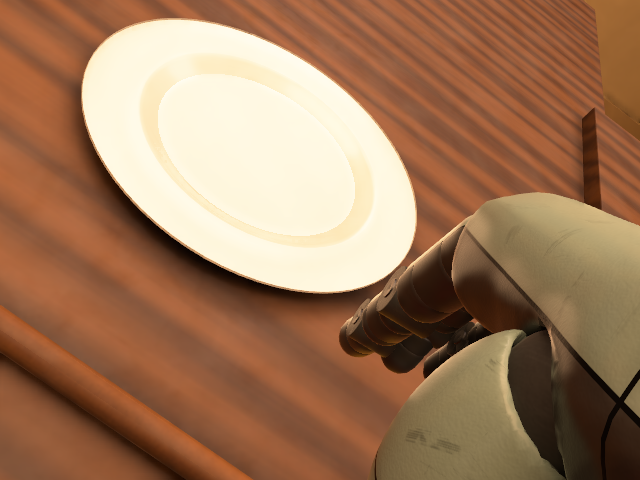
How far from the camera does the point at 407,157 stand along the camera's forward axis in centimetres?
55.5

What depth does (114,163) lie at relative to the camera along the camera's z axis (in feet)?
1.162

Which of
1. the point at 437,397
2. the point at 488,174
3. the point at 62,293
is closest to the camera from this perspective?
the point at 437,397

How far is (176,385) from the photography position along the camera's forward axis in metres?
0.306

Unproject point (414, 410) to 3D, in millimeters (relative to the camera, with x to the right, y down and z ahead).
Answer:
(15, 26, 94)

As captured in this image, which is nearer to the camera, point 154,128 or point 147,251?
point 147,251

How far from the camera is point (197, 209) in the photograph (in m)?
0.367

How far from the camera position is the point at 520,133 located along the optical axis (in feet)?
2.360

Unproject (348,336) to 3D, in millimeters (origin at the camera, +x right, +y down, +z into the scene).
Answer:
(9, 32, 200)

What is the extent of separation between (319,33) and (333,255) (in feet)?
1.001

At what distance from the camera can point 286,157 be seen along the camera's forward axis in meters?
0.456

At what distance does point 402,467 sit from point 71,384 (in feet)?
0.694

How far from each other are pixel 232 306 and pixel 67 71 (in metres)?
0.196

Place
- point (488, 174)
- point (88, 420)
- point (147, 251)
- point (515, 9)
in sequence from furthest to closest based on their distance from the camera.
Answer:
point (515, 9), point (488, 174), point (147, 251), point (88, 420)

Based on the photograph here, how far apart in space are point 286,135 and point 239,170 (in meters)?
0.069

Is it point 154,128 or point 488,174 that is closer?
point 154,128

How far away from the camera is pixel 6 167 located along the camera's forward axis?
0.333 meters

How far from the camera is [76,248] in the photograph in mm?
325

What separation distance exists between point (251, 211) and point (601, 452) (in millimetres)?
347

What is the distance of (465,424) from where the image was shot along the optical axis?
8.6 centimetres

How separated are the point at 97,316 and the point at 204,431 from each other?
0.079 m

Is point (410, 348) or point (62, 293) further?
point (62, 293)

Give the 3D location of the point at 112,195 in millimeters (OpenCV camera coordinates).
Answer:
(-122, -26, 358)
